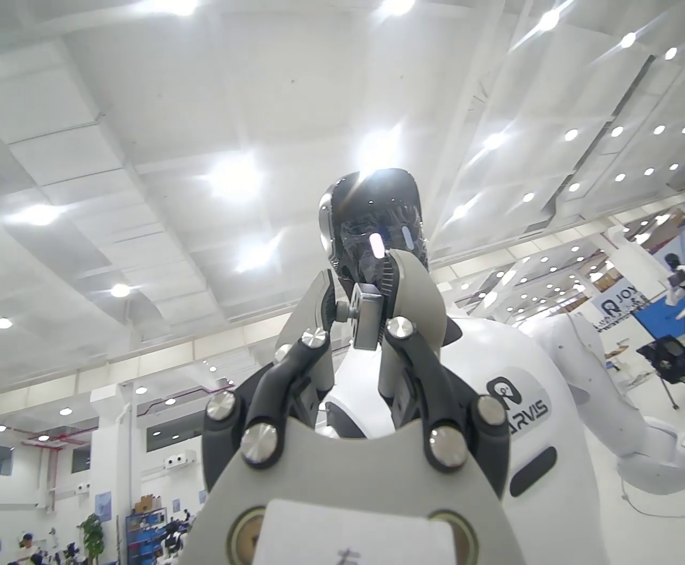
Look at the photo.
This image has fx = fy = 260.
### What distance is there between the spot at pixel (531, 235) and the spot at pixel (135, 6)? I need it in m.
7.796 m

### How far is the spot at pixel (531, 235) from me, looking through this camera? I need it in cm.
616.2 cm

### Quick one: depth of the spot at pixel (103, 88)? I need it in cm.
235.8 cm

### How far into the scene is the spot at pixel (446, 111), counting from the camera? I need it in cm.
362.7 cm

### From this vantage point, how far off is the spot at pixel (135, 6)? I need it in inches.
79.0 in

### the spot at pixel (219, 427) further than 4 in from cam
No

